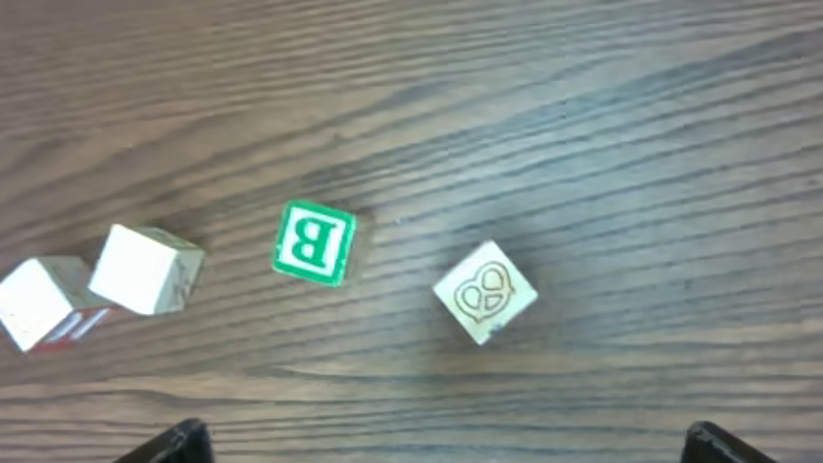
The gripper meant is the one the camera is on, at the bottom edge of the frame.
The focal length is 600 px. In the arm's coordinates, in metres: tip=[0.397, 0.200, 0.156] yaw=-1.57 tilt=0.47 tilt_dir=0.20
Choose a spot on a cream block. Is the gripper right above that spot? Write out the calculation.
Cream block: pixel (485, 291)
Spot straight below the gripper: (480, 338)
Error right in the picture ≈ 0.002 m
Error up in the picture ≈ 0.018 m
Picture right, in the arm's axes = (cos(yaw), sin(yaw)) = (cos(-1.57), sin(-1.57)) = (0.001, -1.000)
Picture up, in the arm's axes = (-sin(yaw), cos(yaw)) = (1.000, 0.001)
Move = error right * picture right + error up * picture up = 0.002 * (0.001, -1.000) + 0.018 * (1.000, 0.001) = (0.018, -0.002) m
Goal = tip + move = (0.397, 0.200) + (0.018, -0.002) = (0.415, 0.198) m
Length of the move = sqrt(0.018^2 + (-0.002)^2) = 0.018 m
Lined up (within 0.02 m)? 0.018 < 0.02, so yes
